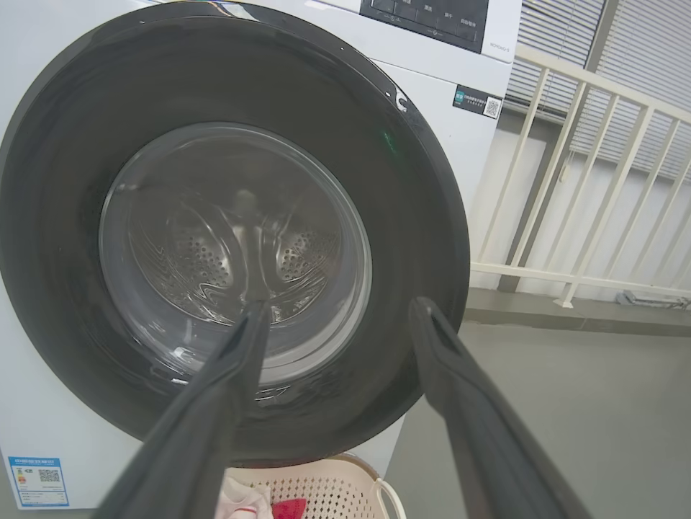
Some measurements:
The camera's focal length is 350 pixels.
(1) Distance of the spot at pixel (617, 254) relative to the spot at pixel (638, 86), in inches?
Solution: 32.7 in
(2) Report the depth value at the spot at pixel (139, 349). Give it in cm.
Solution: 42.7 cm
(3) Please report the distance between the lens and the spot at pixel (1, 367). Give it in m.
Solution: 0.409 m
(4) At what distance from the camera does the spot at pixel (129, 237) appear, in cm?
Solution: 42.6 cm
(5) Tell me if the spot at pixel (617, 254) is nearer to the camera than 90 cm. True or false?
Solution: false
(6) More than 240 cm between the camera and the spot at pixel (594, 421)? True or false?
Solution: false
